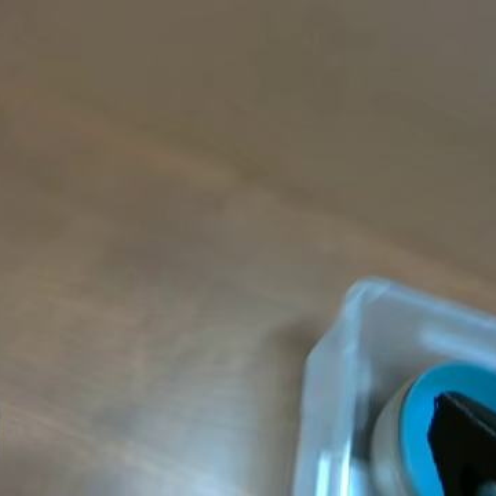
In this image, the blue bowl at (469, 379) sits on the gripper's right.
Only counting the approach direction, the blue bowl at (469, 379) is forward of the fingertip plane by 25.9 cm.
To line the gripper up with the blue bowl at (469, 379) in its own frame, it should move 24.4 cm to the right and 22.9 cm down.
